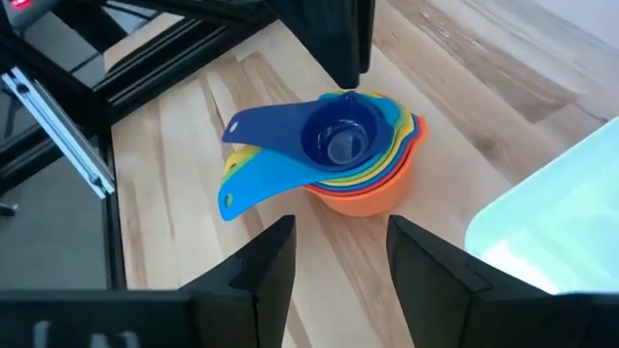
The separation between the fingertips and the measuring cups at (353, 154) measures 3.9 in.
